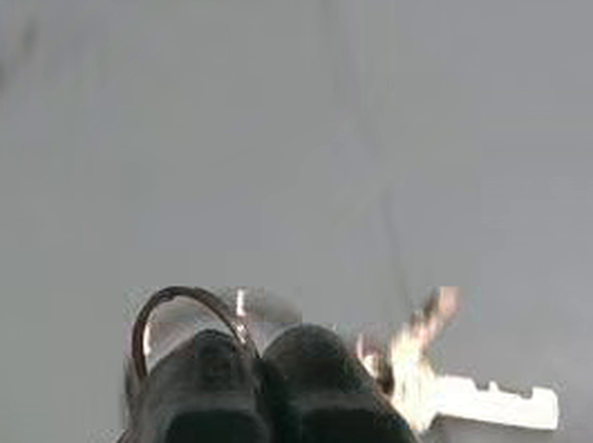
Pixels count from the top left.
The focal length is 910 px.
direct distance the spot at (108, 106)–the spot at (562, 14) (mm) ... 134
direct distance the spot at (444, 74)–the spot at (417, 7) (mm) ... 33
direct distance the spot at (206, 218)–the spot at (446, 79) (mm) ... 82
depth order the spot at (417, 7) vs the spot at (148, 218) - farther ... spot at (417, 7)
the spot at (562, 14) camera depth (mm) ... 280
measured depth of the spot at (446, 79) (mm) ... 255
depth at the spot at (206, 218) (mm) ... 213
